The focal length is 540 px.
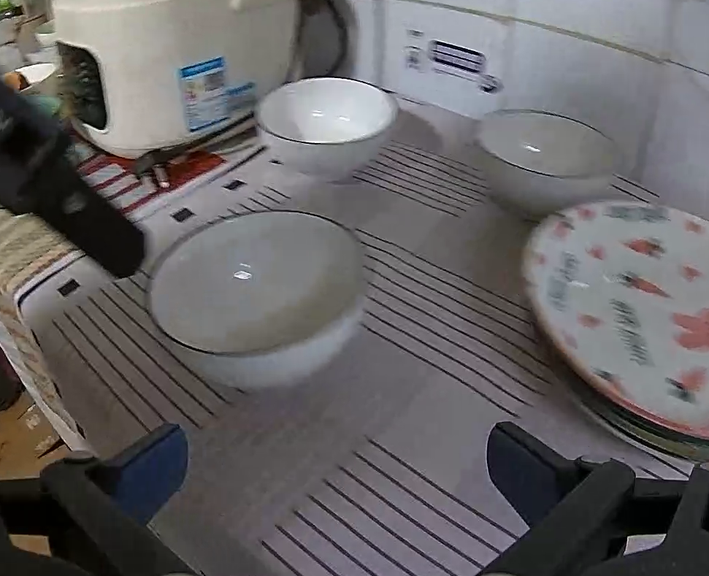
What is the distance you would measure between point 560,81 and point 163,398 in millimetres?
435

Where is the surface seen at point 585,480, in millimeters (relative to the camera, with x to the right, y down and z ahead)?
(40, 32, 83)

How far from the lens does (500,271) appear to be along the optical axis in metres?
0.368

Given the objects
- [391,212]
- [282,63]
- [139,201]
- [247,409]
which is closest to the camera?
[247,409]

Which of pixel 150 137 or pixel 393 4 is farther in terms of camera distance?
pixel 393 4

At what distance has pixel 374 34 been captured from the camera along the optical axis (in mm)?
570

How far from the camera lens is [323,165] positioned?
1.400ft

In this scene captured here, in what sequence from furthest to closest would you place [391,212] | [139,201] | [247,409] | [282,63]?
[282,63]
[139,201]
[391,212]
[247,409]

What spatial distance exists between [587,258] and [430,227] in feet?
0.406

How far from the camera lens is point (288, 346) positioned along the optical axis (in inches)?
9.57

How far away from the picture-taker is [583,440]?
26.3cm

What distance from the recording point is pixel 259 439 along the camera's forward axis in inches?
10.72

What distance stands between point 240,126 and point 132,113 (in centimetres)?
11.4

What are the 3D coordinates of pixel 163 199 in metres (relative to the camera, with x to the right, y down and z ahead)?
(-0.168, -0.079, 0.457)

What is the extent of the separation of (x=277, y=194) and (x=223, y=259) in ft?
0.482

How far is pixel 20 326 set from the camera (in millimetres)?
380

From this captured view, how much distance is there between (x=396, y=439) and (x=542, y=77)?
1.251ft

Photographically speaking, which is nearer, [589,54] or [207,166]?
[589,54]

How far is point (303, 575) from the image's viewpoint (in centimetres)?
21.6

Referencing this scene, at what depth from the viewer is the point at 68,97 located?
1.636ft

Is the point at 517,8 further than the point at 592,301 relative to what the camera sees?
Yes

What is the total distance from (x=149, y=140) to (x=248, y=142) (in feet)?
0.339

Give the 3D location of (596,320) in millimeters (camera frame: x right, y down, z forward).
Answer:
(142, 18, 297)
